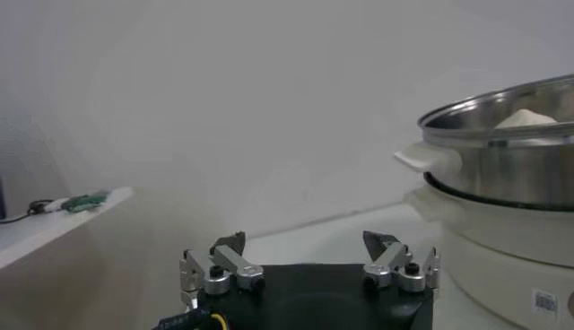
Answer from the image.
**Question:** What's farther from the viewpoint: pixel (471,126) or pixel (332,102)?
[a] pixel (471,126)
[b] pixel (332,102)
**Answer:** [b]

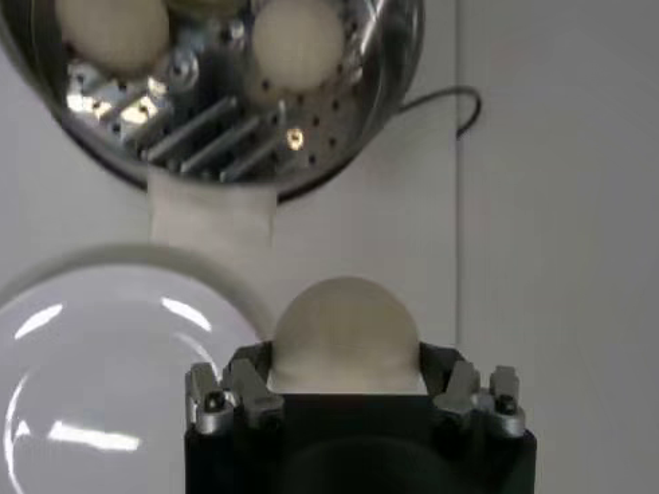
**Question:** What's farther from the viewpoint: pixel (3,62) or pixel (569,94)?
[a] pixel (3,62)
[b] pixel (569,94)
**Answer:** [b]

